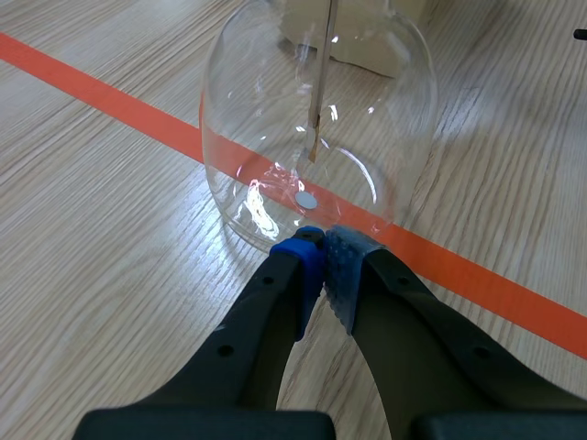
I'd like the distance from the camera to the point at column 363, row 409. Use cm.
~13.9 cm
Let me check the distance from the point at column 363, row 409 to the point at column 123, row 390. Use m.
~0.094 m
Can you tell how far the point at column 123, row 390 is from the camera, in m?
~0.140 m
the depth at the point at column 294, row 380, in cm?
~14.4 cm
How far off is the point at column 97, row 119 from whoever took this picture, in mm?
~214 mm
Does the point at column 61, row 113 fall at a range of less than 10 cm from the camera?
nope
